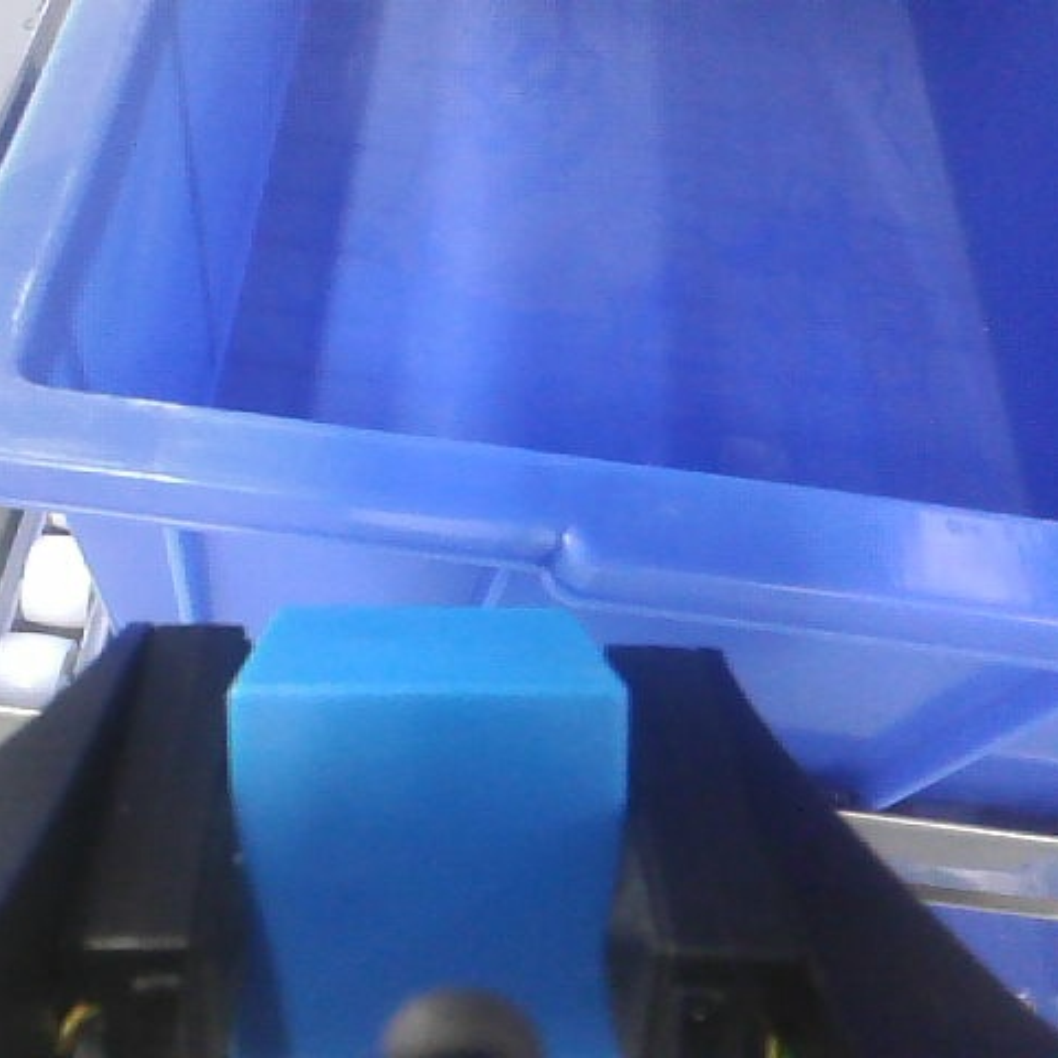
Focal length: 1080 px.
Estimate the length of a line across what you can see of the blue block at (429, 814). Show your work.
True span: about 3.7 cm
Endpoints: (429, 609), (429, 992)
Apparent span = 992 - 609 = 383 px
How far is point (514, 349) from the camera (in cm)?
41.4
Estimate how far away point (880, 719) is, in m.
0.273
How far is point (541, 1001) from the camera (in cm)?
9.9
